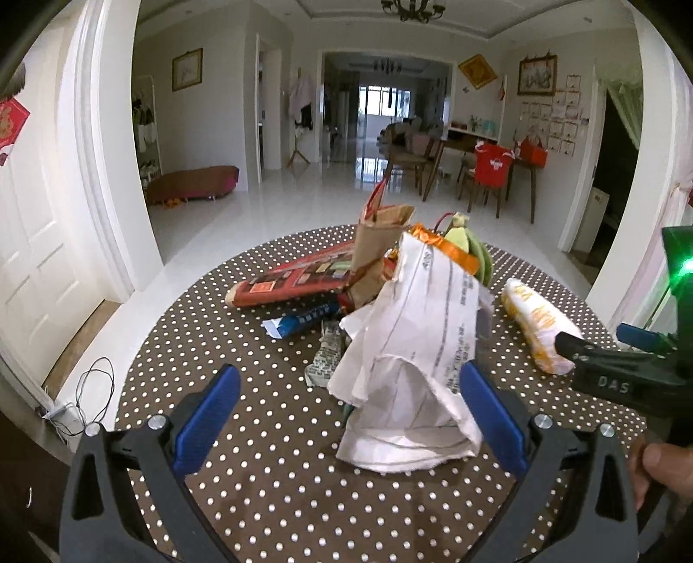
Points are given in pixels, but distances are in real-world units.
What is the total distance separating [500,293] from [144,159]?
376.4 cm

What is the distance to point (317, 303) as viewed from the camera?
0.829ft

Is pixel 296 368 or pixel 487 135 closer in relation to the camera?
pixel 296 368

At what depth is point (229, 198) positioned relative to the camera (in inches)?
102.15

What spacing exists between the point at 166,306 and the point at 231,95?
7.767 ft

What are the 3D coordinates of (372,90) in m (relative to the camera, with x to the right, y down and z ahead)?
(0.411, -3.631, 3.833)

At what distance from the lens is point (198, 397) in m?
0.075

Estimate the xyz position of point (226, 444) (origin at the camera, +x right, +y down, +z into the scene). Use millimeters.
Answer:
(-81, 101, 140)

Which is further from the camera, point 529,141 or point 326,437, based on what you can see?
point 529,141

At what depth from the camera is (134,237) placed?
115.8cm

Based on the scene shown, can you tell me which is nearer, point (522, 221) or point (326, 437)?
point (326, 437)

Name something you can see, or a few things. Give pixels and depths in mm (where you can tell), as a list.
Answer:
- orange foil packet (446, 250)
- crumpled newspaper (416, 359): 135 mm
- round table (268, 490): 122 mm
- flat red box (295, 281)
- brown paper bag (380, 243): 173 mm
- blue wrapper (302, 322): 225 mm

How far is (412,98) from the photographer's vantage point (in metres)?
3.840

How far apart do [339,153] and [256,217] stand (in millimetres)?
2720

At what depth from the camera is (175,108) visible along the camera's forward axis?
205.6cm

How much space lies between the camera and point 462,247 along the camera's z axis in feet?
0.729

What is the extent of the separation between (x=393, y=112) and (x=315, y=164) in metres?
1.843

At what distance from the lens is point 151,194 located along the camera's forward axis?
94.00 inches
